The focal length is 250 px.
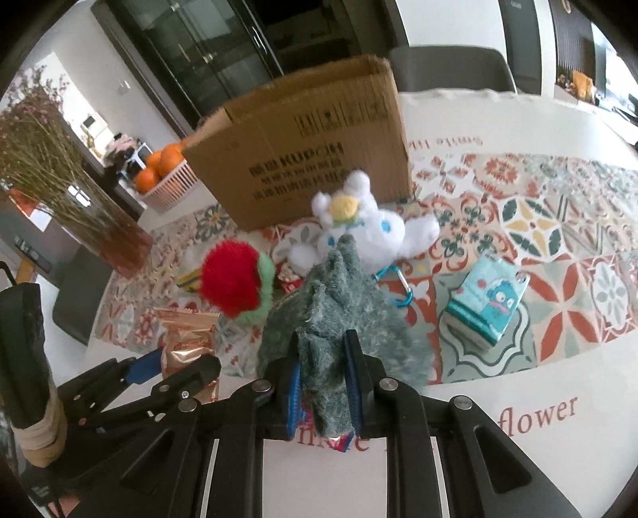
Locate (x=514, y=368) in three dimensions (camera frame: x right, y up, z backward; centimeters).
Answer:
(16.0, -7.8, -14.7)

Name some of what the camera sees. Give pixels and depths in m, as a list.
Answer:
- blue tissue pack [482,303]: 0.161 m
- green glove [335,315]: 0.110 m

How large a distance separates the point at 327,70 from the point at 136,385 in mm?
536

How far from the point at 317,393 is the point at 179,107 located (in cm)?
193.4

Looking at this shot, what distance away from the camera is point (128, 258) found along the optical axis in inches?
15.90

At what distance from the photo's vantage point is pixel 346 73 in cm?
24.6

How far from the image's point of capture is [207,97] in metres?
1.196

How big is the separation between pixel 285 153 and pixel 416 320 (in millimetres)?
201

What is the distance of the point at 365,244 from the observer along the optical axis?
20.3cm

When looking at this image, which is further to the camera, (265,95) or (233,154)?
(265,95)

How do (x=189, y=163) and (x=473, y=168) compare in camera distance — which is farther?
(x=473, y=168)

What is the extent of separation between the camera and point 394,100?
6.54 inches

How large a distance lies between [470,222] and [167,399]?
30.2 centimetres

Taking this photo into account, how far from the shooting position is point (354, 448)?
16.3 centimetres

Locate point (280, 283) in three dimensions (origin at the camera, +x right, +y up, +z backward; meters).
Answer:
(-0.043, -0.009, -0.252)

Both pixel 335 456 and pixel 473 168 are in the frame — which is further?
pixel 473 168

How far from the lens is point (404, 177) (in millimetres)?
238

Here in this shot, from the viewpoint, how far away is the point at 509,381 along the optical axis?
0.472 ft
